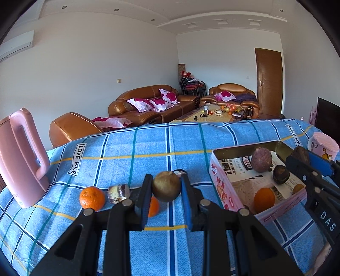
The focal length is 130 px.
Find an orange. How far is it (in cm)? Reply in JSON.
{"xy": [264, 200], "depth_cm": 13.1}
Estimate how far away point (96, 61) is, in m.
1.78
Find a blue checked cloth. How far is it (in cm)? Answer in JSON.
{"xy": [127, 149], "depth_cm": 29.0}
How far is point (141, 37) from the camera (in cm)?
241.2
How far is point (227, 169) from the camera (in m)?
0.24
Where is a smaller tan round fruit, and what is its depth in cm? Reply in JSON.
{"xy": [166, 186], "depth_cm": 10.3}
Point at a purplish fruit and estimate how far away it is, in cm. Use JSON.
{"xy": [261, 160], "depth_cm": 19.2}
